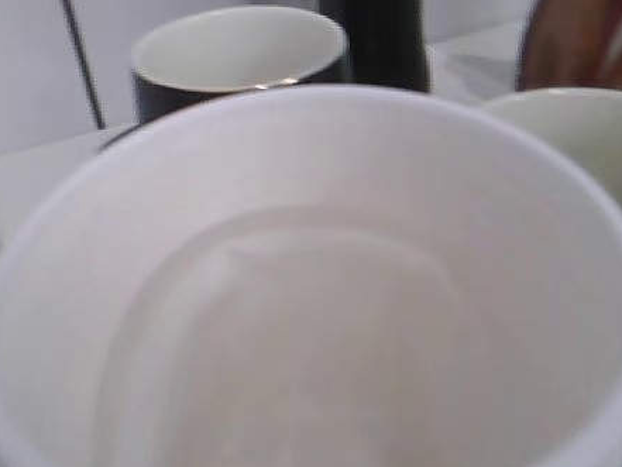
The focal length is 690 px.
Query: Can you measure the point at (614, 68) to the point at (195, 30) (centimeters)? No need to be exact.
Result: about 16 centimetres
Query: Can you measure the point at (38, 4) to the point at (463, 69) (centimeters)? No need to be exact.
Result: about 25 centimetres
Query: Can you measure the point at (611, 174) to the point at (86, 37) (centimeters)? No need to be exact.
Result: about 28 centimetres
